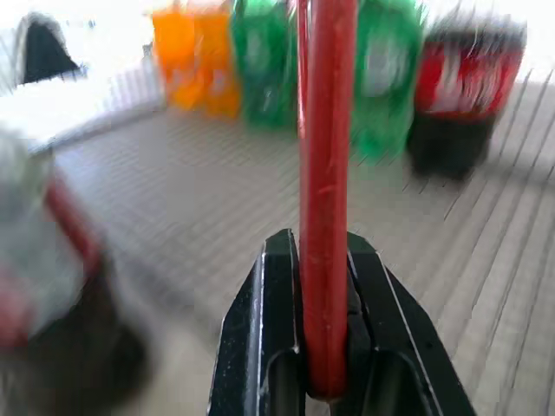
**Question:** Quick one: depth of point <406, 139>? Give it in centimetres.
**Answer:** 29.3 centimetres

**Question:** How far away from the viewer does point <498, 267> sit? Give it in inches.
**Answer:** 8.0 inches

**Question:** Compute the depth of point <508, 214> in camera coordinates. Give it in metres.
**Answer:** 0.243 metres

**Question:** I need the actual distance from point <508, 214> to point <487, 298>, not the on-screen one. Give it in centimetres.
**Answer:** 8.9 centimetres

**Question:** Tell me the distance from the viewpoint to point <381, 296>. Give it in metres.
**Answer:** 0.067 metres

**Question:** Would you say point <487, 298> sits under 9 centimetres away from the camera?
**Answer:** no

